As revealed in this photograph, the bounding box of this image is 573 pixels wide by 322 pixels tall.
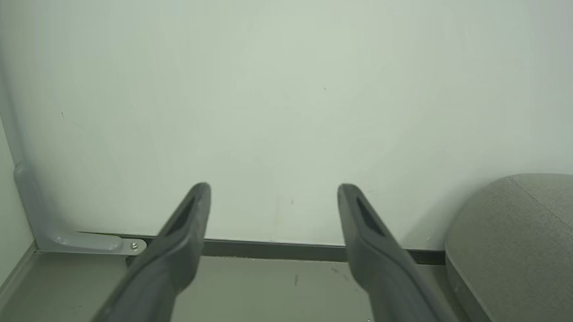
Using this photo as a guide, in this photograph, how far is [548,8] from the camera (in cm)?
54.2

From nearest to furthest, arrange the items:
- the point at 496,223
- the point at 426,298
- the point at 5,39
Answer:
the point at 426,298
the point at 5,39
the point at 496,223

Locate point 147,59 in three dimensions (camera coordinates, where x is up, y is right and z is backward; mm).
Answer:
(166, -226, -518)

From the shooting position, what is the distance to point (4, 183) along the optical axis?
0.51 metres

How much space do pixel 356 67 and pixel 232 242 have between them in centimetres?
46.3

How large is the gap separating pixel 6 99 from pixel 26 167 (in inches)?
4.86

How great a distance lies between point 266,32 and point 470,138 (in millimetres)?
455

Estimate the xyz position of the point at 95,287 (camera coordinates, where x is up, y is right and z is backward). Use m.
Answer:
(-0.260, -0.392, -0.615)

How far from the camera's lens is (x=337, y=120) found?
61.0cm

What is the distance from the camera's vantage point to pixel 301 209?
708mm

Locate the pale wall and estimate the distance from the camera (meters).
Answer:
(274,63), 0.545 meters

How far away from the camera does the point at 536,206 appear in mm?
556

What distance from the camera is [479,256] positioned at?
0.62 m

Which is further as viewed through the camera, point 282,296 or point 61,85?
point 282,296

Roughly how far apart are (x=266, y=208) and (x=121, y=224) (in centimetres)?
32.2

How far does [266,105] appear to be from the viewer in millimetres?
579

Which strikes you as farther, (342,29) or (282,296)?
(282,296)

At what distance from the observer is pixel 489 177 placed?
0.71m
